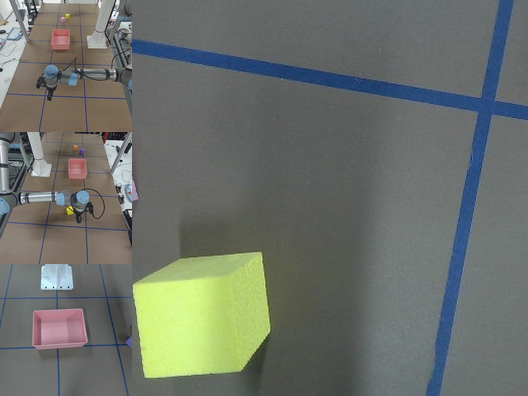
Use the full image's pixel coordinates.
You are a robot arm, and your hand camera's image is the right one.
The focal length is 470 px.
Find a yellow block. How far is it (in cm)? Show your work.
Location: (202, 314)
Edges: (138, 322), (268, 309)
Size in pixels = sqrt((268 - 138)**2 + (322 - 309)**2) = 131 px
True size ~ 8.7 cm
Distance from the camera = focal length * true size / size in pixels = 470 * 8.7 / 131 = 31.2 cm
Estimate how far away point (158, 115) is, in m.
0.347
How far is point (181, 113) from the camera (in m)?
0.347
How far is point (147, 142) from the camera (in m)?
0.349
